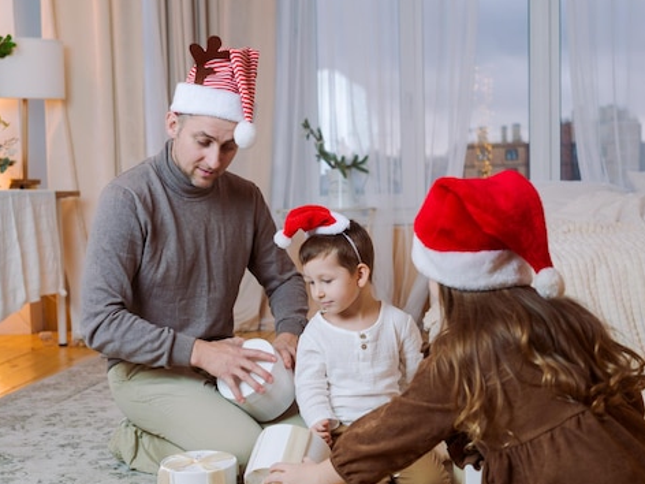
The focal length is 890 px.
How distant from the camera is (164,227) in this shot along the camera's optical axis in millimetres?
2022

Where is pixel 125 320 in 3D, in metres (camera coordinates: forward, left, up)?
(1.87, 0.42, -0.17)

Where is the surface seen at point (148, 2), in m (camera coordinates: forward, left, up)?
(4.30, 0.84, 1.16)

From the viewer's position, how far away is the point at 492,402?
3.80 feet

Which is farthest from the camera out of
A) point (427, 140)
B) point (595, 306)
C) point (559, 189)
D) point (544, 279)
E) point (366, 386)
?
point (427, 140)

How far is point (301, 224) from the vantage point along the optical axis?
1862 mm

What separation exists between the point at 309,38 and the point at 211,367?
9.86ft

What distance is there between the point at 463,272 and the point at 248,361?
2.61 ft

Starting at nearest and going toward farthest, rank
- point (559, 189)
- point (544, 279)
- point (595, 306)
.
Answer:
point (544, 279), point (595, 306), point (559, 189)

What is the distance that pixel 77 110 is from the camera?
13.6 feet

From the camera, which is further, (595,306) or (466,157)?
(466,157)

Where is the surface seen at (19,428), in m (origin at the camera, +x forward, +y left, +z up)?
(2.52, 0.87, -0.54)

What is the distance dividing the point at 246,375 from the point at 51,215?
7.17 feet

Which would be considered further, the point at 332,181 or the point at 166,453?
the point at 332,181

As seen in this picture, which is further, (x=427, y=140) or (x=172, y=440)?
(x=427, y=140)

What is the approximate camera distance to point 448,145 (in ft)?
14.6

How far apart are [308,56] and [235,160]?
65cm

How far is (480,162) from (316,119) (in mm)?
886

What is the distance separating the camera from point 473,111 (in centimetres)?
467

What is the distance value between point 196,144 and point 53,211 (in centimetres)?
205

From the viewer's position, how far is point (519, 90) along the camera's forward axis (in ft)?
15.4

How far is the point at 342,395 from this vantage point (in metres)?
1.87

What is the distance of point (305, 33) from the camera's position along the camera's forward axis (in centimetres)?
456
